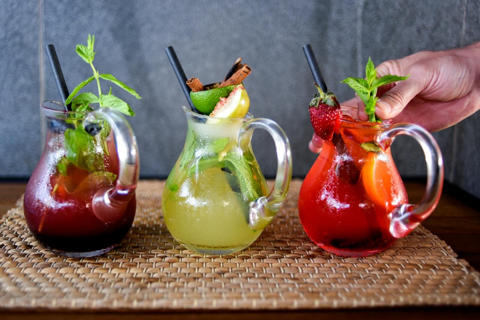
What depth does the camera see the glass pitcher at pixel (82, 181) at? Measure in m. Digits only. 0.622
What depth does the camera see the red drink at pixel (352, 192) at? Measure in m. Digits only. 0.634
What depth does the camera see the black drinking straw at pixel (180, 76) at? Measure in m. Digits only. 0.689
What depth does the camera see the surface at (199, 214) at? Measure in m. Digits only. 0.635
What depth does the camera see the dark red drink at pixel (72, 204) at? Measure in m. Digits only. 0.617
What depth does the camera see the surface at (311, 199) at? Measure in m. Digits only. 0.658
